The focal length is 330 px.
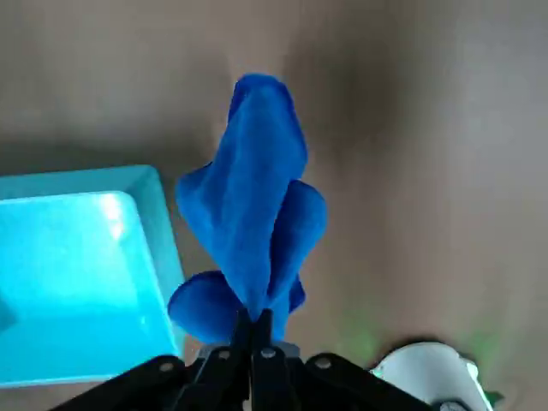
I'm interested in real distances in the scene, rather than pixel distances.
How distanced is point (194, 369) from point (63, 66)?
1.164ft

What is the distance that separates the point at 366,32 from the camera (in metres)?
0.33

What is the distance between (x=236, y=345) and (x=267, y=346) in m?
0.01

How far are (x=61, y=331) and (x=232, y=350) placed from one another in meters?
0.46

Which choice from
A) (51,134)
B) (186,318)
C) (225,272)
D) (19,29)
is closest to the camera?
(225,272)

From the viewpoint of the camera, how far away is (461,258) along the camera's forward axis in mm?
453

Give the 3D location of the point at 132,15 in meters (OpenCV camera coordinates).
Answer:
(-0.138, -0.185, 0.317)

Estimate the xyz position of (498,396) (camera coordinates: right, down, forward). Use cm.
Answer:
(39.5, 33.4, 58.2)

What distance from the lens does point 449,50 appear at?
13.34 inches

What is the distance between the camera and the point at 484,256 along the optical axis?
453 mm

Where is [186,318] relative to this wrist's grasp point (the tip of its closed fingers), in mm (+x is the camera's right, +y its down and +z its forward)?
(-37, 3, 14)

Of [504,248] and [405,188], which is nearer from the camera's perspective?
[405,188]

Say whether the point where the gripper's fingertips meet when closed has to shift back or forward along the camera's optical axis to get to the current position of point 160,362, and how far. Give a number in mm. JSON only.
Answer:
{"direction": "back", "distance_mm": 54}

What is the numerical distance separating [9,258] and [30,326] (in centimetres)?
11.0

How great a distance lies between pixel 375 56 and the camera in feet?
1.11

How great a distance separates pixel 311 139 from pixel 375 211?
0.13 meters

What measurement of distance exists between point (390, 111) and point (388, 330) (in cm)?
33.1

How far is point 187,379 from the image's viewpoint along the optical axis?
10.5 centimetres

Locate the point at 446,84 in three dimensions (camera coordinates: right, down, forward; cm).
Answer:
(18.4, -13.2, 35.3)

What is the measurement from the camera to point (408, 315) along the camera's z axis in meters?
0.50

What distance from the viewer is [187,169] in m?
0.39

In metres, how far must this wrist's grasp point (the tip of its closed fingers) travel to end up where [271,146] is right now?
0.08

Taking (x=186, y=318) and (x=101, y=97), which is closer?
(x=186, y=318)

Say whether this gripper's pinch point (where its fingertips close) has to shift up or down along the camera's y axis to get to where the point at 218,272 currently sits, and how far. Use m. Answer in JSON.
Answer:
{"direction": "up", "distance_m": 0.019}

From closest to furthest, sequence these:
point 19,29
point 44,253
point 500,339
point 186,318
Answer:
1. point 186,318
2. point 19,29
3. point 44,253
4. point 500,339

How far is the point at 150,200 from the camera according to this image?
1.137 feet

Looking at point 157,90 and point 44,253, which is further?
point 44,253
